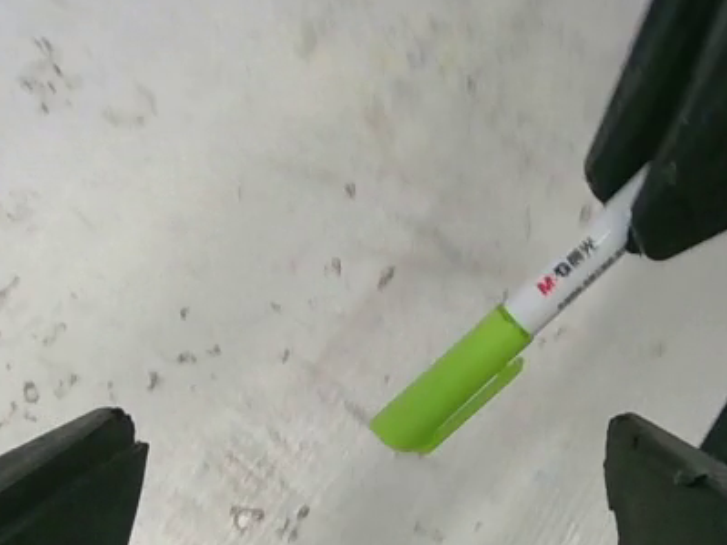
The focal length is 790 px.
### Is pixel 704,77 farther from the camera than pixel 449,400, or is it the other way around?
pixel 449,400

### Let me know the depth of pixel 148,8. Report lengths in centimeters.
39.9

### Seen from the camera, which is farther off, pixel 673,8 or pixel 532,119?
pixel 532,119

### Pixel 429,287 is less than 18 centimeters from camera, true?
no

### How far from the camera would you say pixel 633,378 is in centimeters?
34.2

